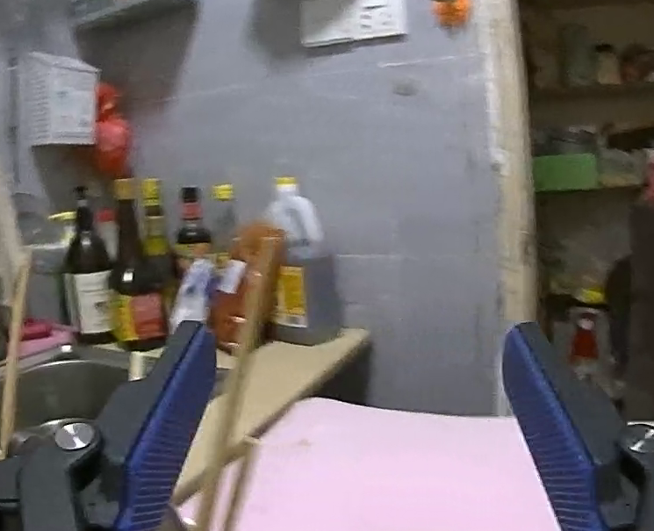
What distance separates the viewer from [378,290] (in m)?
0.85

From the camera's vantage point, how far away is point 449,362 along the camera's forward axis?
832mm

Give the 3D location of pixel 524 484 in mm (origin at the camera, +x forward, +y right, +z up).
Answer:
(383, 152, -178)

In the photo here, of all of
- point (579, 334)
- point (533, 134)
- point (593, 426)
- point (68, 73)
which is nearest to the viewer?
point (593, 426)

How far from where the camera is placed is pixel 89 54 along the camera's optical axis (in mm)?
939

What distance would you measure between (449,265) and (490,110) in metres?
0.24

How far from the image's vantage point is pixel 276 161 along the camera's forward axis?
34.68 inches

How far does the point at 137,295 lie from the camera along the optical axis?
783 millimetres

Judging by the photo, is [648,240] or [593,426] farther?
[648,240]

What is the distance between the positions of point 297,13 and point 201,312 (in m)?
0.50

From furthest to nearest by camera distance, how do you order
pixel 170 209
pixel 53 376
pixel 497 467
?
pixel 170 209 > pixel 53 376 > pixel 497 467

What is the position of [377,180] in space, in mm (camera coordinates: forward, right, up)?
(822, 77, 130)

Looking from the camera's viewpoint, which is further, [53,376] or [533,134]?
[533,134]

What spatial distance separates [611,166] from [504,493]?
1.69 m

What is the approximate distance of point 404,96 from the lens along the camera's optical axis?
0.78 metres

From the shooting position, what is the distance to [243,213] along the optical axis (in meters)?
0.92

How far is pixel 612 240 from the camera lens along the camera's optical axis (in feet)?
5.95

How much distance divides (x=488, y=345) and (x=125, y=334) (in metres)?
0.56

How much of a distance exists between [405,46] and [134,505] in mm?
797

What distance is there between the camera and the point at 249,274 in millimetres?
788

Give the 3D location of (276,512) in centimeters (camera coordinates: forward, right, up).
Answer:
(38.9, -4.1, -19.3)

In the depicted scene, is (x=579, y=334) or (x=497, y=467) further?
(x=579, y=334)

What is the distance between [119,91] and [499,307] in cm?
81.9
